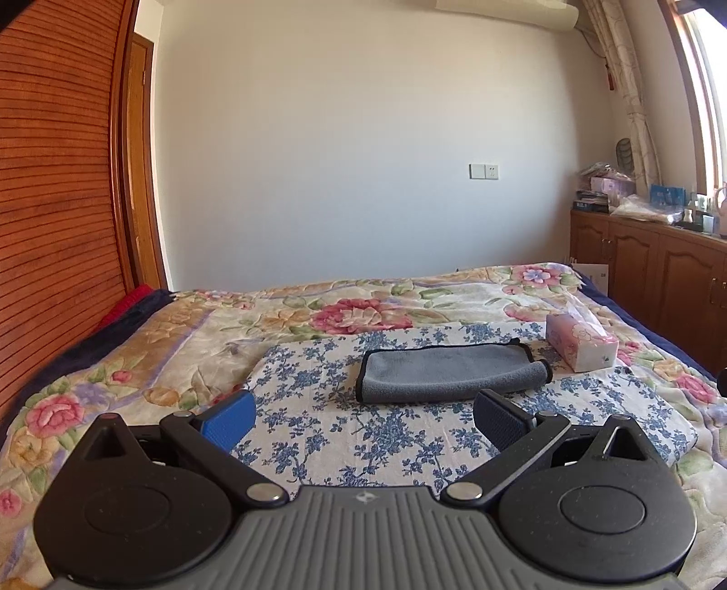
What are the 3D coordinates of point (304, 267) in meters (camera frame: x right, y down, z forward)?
(-0.359, -0.267, 1.891)

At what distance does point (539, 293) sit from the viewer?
0.971 m

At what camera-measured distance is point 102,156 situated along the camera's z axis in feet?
2.250

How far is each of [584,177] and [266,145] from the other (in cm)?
188.3

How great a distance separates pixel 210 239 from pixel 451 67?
1.728 metres

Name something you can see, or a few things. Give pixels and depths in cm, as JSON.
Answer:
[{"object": "blue-flowered white cloth", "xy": [318, 409], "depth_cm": 47.5}, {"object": "floral bed quilt", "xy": [136, 345], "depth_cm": 66.4}]

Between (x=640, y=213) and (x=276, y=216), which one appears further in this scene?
(x=276, y=216)

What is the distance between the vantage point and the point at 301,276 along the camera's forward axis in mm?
1911

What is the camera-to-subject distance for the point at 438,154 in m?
1.681

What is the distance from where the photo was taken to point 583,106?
4.978ft

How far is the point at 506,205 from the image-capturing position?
5.806 ft

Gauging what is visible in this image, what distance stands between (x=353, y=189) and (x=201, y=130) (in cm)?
98.7

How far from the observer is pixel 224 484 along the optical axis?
6.2cm

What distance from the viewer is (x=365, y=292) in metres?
1.067

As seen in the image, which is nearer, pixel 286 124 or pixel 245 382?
pixel 245 382

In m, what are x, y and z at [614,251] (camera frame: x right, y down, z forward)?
(1.277, -0.324, 1.393)

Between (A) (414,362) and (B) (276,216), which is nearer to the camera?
(A) (414,362)

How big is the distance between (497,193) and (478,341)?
1407 mm
